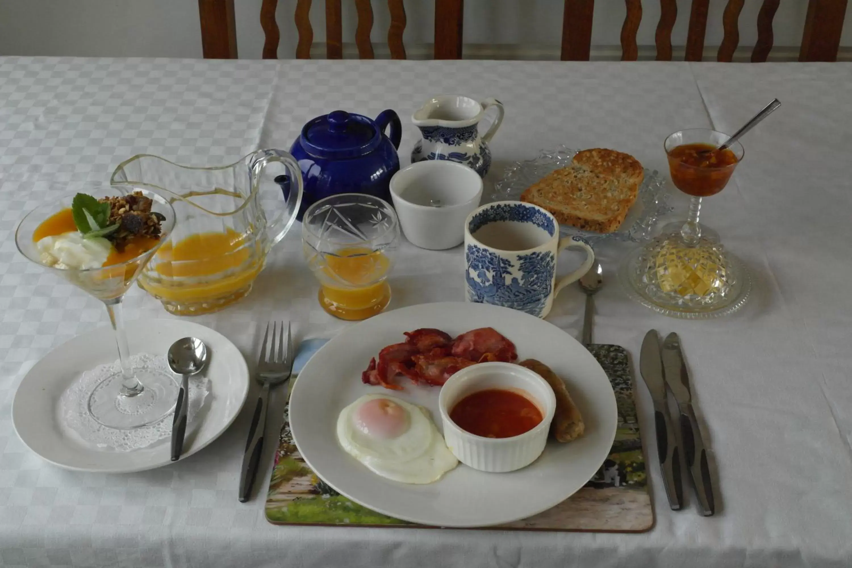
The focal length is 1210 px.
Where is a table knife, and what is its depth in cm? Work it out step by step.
Pixel: (688, 423)
Edges: (668, 334), (709, 515)
Apparent size = sqrt((709 - 668)^2 + (515 - 334)^2) = 186 px
Actual size: about 14.4 cm
Distance = focal length * actual size / apparent size = 1210 * 14.4 / 186 = 93.7 cm
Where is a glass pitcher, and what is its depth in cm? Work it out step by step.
Pixel: (214, 227)
Edges: (158, 298), (275, 150)
Apparent size = sqrt((275 - 158)^2 + (298 - 150)^2) = 189 px
Actual size: about 17.0 cm
Distance = focal length * actual size / apparent size = 1210 * 17.0 / 189 = 108.8 cm
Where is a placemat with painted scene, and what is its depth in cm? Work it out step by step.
Pixel: (572, 513)
Edges: (269, 490), (644, 466)
Apparent size = sqrt((644 - 269)^2 + (490 - 466)^2) = 376 px
Actual size: about 27.6 cm
Distance = focal length * actual size / apparent size = 1210 * 27.6 / 376 = 88.8 cm
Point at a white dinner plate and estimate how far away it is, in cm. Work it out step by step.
Pixel: (461, 481)
Edges: (290, 407), (614, 432)
Apparent size = sqrt((614 - 290)^2 + (432 - 407)^2) = 325 px
Actual size: about 24.8 cm
Distance = focal length * actual size / apparent size = 1210 * 24.8 / 325 = 92.3 cm
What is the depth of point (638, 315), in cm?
107.4
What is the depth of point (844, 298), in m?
1.088
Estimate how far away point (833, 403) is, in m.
0.979
